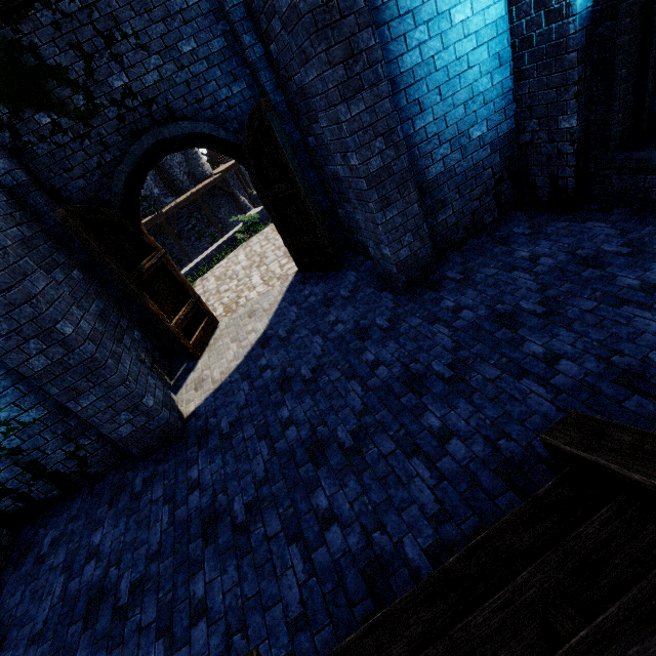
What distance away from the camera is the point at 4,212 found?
4.96m

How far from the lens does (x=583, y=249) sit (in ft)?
15.6

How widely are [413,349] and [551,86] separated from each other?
14.1 feet

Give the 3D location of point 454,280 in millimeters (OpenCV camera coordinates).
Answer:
(2120, -798, 5492)

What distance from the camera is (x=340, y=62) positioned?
4039 mm

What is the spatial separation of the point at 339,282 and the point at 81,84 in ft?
18.7

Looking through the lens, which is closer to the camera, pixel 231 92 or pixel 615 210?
pixel 615 210

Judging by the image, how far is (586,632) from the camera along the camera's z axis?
153 centimetres

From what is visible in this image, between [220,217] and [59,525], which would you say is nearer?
[59,525]

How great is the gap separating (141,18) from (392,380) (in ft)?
23.8

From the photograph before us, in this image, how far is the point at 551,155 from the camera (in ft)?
17.4

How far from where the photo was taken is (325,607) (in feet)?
9.18

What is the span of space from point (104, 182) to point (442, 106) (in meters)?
6.19

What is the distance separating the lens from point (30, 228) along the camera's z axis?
17.6 feet

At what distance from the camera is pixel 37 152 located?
5.75m

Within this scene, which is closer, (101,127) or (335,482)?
(335,482)

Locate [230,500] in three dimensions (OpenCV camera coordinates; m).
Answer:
(-1.20, 2.12, 4.02)

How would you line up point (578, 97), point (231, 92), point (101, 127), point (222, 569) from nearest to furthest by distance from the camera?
1. point (222, 569)
2. point (578, 97)
3. point (101, 127)
4. point (231, 92)

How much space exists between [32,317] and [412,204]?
5.37 metres

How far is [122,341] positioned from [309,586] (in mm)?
5102

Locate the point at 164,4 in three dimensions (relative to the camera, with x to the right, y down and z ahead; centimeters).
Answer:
(-278, -550, 558)

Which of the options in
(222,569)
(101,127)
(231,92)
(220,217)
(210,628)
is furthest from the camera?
(220,217)

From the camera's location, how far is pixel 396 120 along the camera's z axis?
4.57 metres
